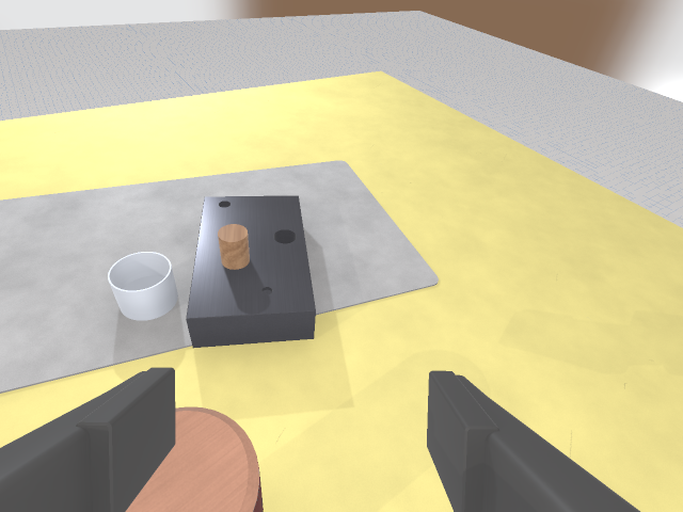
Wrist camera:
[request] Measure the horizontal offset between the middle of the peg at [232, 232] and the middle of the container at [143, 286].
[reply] 7.9 centimetres.
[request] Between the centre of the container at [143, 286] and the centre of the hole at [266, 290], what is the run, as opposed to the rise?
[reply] 11.0 centimetres.
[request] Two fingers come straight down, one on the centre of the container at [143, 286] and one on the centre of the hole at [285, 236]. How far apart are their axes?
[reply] 13.1 centimetres.
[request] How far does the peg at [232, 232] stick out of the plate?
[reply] 3.1 centimetres.
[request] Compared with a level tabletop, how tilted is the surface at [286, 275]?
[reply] 0°.
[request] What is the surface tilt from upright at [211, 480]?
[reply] 90°.
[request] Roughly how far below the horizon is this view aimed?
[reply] 41°.
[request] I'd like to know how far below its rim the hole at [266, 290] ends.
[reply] 0.3 centimetres.
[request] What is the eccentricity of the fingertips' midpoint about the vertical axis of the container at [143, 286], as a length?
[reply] 24.1 centimetres.
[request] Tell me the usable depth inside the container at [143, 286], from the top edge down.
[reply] 2.9 centimetres.
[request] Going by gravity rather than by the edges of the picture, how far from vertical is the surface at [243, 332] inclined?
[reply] 0°.
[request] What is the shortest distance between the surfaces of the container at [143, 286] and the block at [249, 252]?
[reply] 1.9 centimetres.
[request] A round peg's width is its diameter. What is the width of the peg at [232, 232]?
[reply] 2.5 centimetres.
